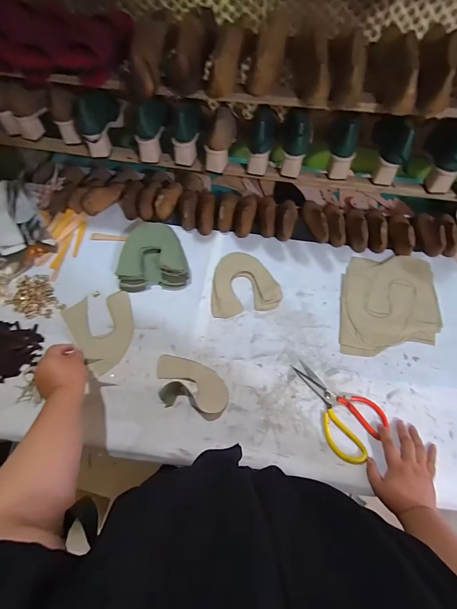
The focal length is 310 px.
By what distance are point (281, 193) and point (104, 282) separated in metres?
0.677

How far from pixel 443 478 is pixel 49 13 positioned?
4.100 feet

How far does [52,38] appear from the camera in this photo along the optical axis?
0.651 metres

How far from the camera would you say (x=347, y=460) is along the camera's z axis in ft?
1.938

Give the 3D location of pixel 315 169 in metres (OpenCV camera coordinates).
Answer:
(0.315, -0.489, 1.122)

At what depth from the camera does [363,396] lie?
0.644 metres

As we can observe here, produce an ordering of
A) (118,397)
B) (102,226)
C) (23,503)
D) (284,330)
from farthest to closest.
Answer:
(102,226) → (284,330) → (118,397) → (23,503)

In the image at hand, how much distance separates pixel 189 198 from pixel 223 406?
1.858ft

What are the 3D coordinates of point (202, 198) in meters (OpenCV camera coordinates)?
(-0.073, -0.298, 0.870)

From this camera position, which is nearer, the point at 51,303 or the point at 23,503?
the point at 23,503

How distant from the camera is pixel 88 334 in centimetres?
71.9

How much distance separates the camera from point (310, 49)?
1.839ft

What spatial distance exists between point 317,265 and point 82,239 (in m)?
0.640

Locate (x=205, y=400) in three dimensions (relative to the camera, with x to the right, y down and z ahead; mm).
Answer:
(-48, 202, 651)

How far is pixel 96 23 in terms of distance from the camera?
0.702 meters

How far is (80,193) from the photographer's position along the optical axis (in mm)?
871

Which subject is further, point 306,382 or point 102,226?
point 102,226

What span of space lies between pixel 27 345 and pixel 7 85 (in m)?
0.669

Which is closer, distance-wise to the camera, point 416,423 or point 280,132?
point 416,423

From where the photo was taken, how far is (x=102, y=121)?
83.4 cm

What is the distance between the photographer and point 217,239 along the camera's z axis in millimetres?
832

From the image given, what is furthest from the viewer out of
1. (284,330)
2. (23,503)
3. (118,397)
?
(284,330)

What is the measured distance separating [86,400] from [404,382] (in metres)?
0.675
